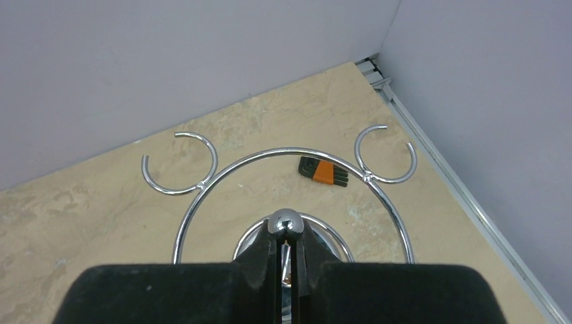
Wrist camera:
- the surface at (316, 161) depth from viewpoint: 454 mm
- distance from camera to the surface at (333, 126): 492 mm
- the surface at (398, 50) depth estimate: 530 mm
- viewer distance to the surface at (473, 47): 394 mm
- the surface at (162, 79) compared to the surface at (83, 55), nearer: the surface at (83, 55)
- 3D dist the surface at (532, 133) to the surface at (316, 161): 282 mm
